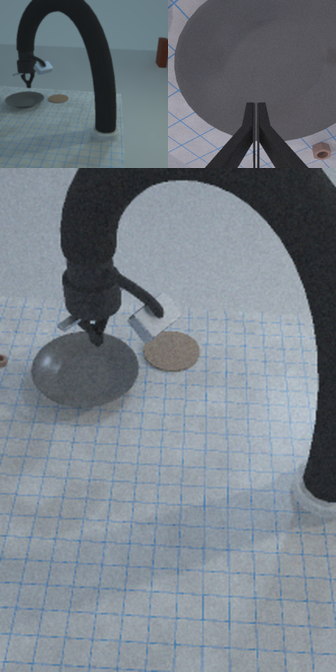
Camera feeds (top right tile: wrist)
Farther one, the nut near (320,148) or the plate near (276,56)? The nut, it's more distant.
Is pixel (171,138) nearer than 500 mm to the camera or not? yes
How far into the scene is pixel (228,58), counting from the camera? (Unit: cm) Maybe 18.9 cm.
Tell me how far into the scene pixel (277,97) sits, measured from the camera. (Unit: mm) Depth: 217 mm.
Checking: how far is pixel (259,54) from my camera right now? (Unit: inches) Looks like 7.3 in.
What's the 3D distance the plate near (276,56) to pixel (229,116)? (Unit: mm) Around 76 mm, point to point.
